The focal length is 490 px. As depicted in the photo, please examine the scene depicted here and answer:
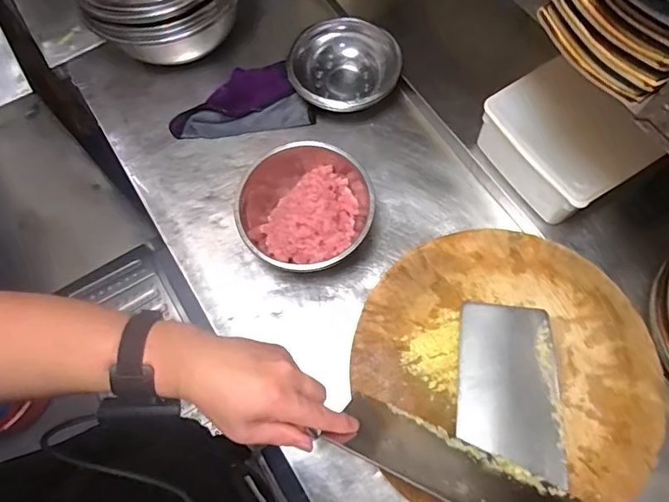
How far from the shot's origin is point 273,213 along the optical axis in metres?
0.733

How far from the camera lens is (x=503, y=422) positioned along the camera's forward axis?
49.6 centimetres

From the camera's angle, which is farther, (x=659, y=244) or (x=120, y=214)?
(x=120, y=214)

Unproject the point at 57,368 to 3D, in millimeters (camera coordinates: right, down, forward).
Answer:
(-224, 95, 393)

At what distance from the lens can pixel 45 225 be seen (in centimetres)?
108.4

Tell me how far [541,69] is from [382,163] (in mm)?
260

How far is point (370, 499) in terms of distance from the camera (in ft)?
2.043

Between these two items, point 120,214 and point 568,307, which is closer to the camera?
point 568,307

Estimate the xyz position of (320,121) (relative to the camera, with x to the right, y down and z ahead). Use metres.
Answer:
(-0.024, -0.212, 0.795)

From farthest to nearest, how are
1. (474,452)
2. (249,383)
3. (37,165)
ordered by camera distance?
1. (37,165)
2. (474,452)
3. (249,383)

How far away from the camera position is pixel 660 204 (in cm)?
75.4

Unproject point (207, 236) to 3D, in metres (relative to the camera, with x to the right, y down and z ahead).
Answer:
(-0.195, -0.022, 0.747)

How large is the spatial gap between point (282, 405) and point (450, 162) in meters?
0.510

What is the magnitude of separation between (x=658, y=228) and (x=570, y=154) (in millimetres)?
217

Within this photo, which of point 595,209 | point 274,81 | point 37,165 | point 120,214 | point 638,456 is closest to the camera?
point 638,456

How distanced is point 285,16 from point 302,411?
28.88 inches

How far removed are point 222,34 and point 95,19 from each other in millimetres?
191

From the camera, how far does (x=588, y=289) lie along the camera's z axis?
601mm

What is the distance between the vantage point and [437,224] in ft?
2.419

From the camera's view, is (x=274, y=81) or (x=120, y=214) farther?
(x=120, y=214)

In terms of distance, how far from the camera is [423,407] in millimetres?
562

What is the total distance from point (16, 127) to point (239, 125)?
440 mm

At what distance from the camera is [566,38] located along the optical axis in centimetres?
42.7
